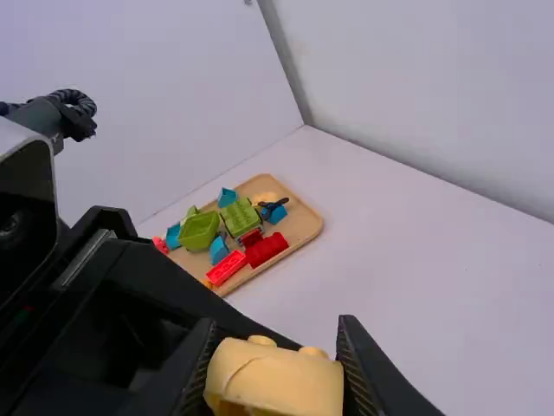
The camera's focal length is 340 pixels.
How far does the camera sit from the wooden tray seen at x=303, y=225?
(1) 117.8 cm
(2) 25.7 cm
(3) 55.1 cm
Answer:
(3) 55.1 cm
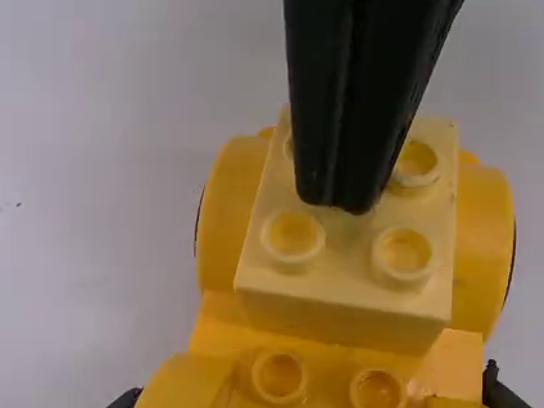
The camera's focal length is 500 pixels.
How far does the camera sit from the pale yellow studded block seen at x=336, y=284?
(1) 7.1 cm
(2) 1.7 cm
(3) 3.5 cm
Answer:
(1) 7.1 cm
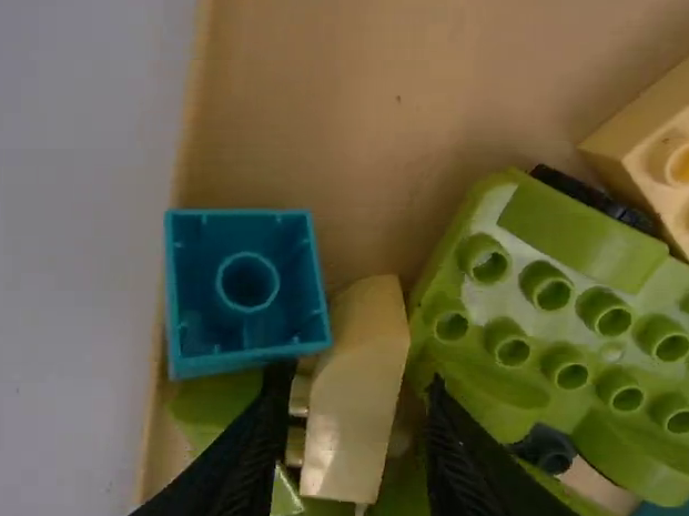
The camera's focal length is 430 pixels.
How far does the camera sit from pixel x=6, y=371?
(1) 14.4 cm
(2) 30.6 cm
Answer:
(1) 14.4 cm
